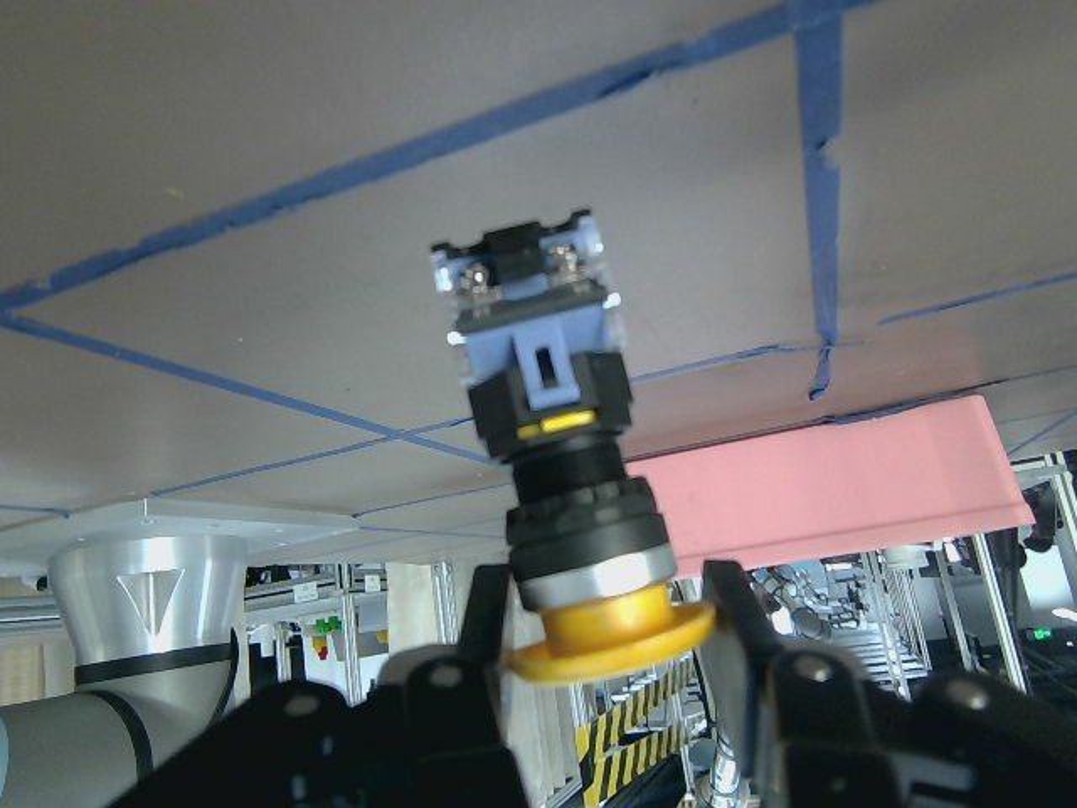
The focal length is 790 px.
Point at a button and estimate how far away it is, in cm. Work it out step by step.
Position in the image: (547, 455)
Opposite edges: (517, 224), (618, 676)
Size in pixels = sqrt((618 - 517)**2 + (676 - 224)**2) = 463 px
True size ~ 7.4 cm
Depth = focal length * true size / size in pixels = 790 * 7.4 / 463 = 12.6 cm
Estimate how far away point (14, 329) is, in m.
0.244
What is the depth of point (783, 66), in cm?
17.5
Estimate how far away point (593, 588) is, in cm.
12.3
